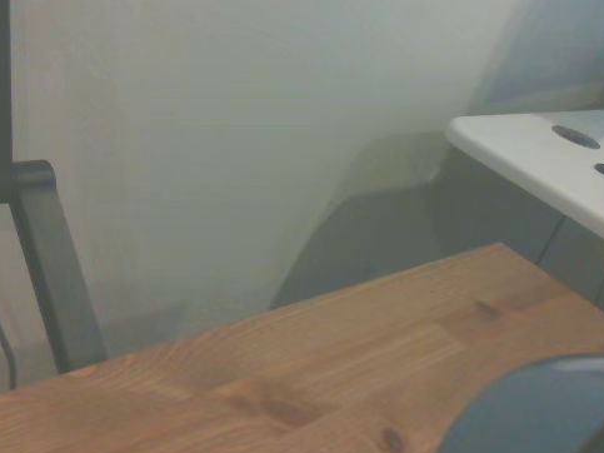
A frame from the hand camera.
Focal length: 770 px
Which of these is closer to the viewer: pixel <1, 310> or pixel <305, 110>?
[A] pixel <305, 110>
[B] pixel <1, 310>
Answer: B
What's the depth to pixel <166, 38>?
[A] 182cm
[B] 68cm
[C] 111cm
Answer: B
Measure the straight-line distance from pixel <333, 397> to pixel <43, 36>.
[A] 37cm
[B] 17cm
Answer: A
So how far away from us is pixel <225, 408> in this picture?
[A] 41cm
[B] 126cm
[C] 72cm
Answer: A
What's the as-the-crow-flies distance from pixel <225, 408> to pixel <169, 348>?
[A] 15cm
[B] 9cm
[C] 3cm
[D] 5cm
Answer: D
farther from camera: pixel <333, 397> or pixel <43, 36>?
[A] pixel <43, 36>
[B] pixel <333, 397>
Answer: A
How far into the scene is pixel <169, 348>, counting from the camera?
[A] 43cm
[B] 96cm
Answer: A
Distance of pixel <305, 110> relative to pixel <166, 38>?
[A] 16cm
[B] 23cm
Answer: B
